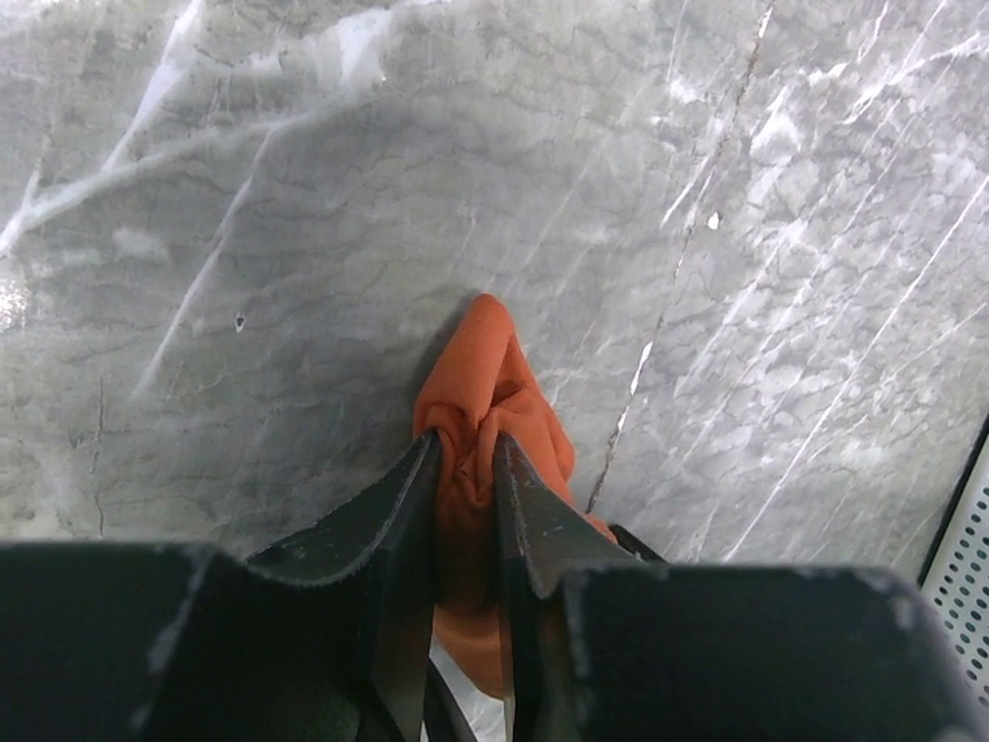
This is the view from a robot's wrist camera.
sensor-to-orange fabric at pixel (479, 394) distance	5.5 inches
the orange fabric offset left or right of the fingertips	right 0.1 inches
